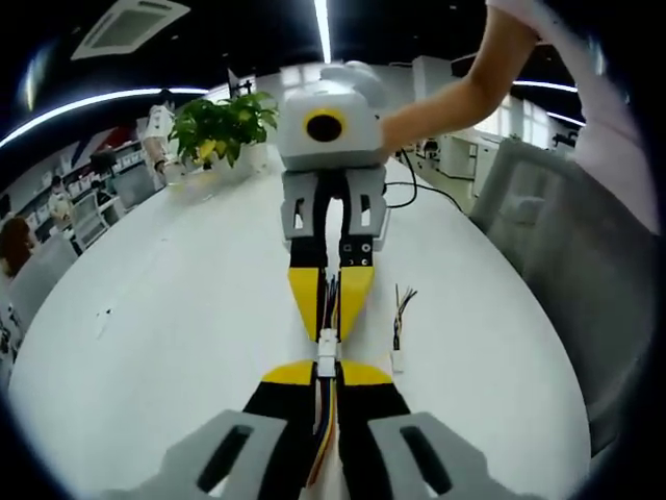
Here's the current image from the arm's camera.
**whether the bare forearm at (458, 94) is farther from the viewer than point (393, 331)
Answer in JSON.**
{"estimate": true}

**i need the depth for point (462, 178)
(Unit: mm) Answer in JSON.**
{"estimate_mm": 3322}

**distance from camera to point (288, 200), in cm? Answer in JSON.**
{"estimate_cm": 16.2}

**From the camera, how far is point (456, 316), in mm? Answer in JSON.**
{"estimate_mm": 175}

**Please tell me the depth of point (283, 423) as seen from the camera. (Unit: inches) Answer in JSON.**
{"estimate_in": 2.0}

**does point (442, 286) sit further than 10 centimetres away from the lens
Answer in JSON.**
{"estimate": true}

